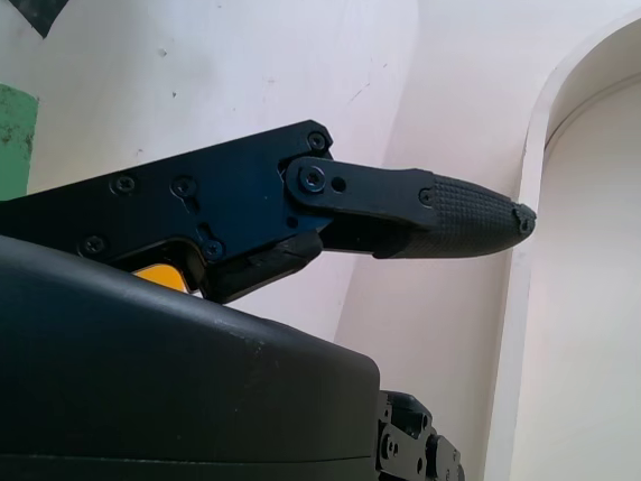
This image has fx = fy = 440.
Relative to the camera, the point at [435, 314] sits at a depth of 31.7in.
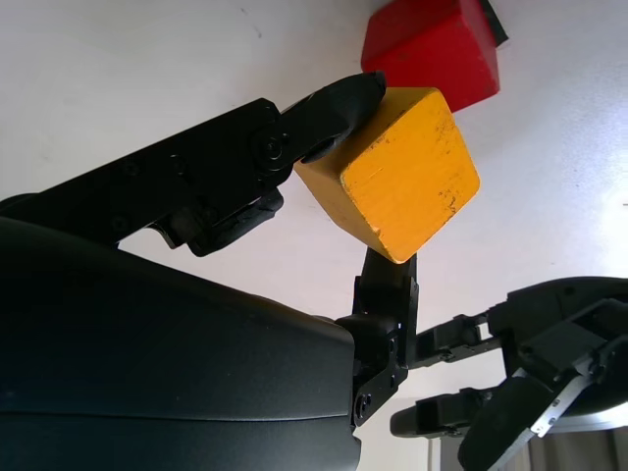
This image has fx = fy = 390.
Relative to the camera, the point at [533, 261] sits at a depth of 13.7in.
